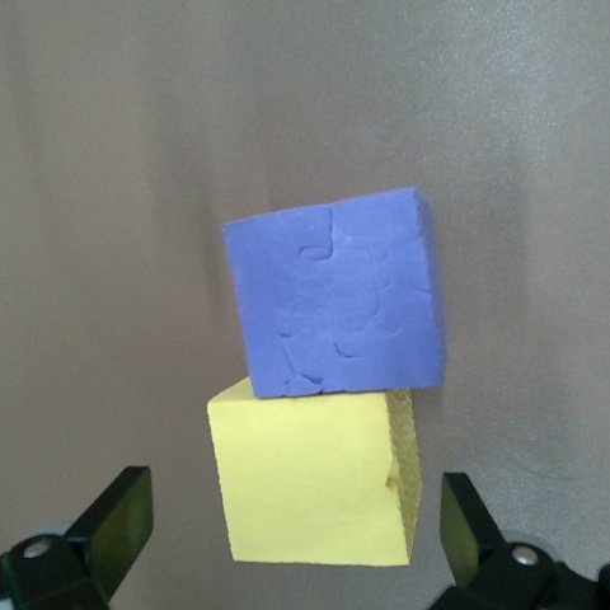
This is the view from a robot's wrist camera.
Per the end effector's camera, does it need to go up or down to point at the block at (x=319, y=470)?
=> Camera frame says up.
